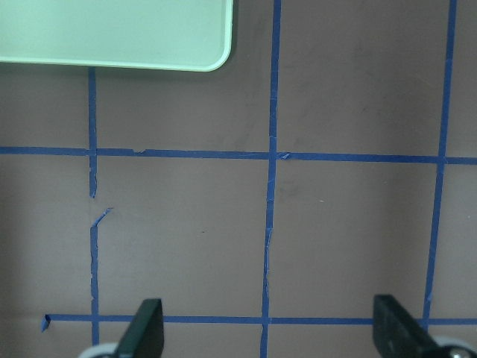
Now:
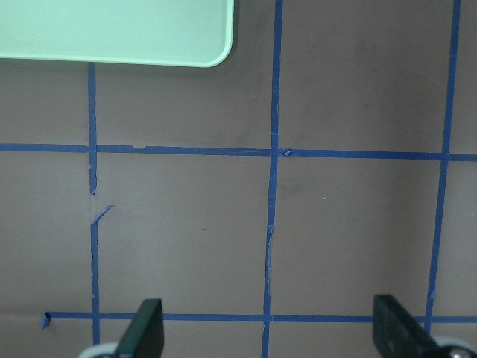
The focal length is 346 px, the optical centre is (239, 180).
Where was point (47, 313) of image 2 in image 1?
[46, 315]
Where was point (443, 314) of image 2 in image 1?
[440, 316]
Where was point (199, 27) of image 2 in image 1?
[198, 32]
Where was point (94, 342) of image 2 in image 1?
[93, 343]
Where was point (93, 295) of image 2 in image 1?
[92, 298]
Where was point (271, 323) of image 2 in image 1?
[270, 325]
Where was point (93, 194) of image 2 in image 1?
[93, 197]
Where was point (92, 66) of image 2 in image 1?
[93, 70]
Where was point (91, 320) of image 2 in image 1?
[90, 322]
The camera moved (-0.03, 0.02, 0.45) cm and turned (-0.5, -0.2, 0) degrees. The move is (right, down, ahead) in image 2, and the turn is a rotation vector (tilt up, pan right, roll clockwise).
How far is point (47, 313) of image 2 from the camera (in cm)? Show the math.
Match in image 1: (46, 315)
Lens distortion: small
Without the rotation = (46, 315) rotated by (0.5, 0.2, 0) degrees = (48, 311)
Disparity in y = 311 - 313 = -2 px, too small to triangulate
Depth ≈ 49.7 cm
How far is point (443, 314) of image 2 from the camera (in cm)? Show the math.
Match in image 1: (440, 316)
Lens distortion: small
Without the rotation = (440, 316) rotated by (0.5, 0.2, 0) degrees = (441, 313)
Disparity in x = 441 - 443 = -2 px, too small to triangulate
Depth ≈ 51.7 cm
